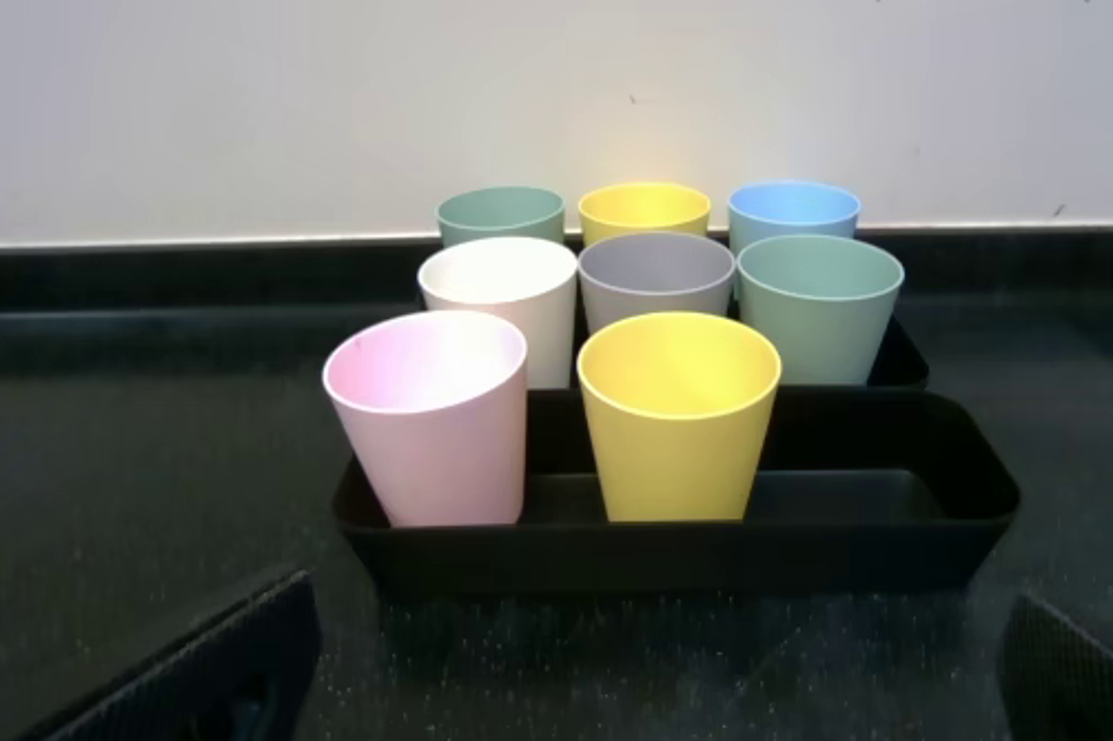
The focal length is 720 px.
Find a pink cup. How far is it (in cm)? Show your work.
Position in the image: (426, 373)
Opposite edges: (424, 313), (424, 524)
Apparent span = 524 - 313 = 211 px
True span ≈ 8.1 cm
Distance = focal length × true span / apparent span = 720 × 8.1 / 211 = 27.6 cm
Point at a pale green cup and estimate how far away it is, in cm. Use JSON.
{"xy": [821, 280], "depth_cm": 35.8}
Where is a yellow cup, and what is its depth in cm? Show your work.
Position in the image: (677, 369)
Opposite edges: (679, 313), (679, 518)
Apparent span = 518 - 313 = 205 px
True span ≈ 8.3 cm
Distance = focal length × true span / apparent span = 720 × 8.3 / 205 = 29.2 cm
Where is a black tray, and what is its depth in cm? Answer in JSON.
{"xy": [885, 500], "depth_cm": 32.4}
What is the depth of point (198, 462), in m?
0.359
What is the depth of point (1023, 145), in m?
0.451
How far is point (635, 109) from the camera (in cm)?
43.7
